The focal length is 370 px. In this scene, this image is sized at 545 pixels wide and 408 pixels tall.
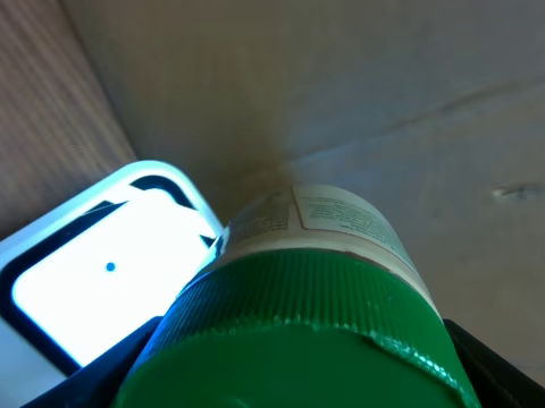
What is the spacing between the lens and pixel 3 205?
21.0 cm

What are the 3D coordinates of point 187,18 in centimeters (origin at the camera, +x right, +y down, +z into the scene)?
(-4.9, -11.0, 22.1)

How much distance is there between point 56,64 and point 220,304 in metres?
0.25

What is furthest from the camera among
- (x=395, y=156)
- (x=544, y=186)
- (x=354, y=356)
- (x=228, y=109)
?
(x=228, y=109)

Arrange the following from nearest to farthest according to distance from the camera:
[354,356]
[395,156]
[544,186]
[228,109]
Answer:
1. [354,356]
2. [544,186]
3. [395,156]
4. [228,109]

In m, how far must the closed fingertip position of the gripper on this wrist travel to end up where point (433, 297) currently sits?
0.14

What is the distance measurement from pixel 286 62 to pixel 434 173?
9.6 cm

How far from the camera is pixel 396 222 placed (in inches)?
7.68

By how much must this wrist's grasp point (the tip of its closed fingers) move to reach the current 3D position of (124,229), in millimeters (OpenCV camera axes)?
(-74, -23, 77)

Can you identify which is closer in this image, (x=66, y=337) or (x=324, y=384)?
(x=324, y=384)

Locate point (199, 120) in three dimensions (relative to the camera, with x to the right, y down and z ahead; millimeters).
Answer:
(-47, -54, 245)

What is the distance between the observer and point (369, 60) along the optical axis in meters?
0.17

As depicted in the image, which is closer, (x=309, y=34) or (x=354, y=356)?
(x=354, y=356)

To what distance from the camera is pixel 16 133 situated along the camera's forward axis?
22.2cm

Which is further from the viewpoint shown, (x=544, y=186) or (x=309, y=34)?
(x=309, y=34)

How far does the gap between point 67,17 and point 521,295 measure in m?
0.32

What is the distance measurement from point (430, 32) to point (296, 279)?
141 millimetres

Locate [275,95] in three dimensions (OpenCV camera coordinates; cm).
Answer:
(0.2, -6.1, 20.7)

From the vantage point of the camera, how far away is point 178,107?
25.1cm

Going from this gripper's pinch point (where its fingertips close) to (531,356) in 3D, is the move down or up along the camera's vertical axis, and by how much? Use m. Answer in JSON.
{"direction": "down", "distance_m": 0.046}

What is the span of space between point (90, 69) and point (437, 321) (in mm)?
272

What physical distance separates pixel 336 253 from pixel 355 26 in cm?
13.8

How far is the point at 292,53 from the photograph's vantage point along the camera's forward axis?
7.58 inches

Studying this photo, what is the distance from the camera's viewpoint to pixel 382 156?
186 mm

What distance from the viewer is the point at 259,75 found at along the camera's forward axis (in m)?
0.21

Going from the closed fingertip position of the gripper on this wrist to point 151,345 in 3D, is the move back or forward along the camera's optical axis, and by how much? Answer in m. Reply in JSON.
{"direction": "back", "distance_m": 0.029}

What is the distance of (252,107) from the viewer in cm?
21.9
